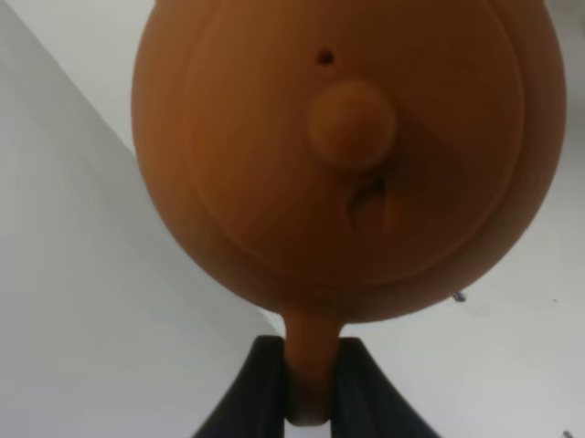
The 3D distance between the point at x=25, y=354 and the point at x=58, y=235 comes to 0.092 m.
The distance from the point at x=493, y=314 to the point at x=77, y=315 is 0.318 m.
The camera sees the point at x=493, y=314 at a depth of 0.263 m.
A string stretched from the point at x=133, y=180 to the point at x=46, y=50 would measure 0.123 m.
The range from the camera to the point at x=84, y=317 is 0.442 m.
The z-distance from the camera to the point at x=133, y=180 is 0.475 m.
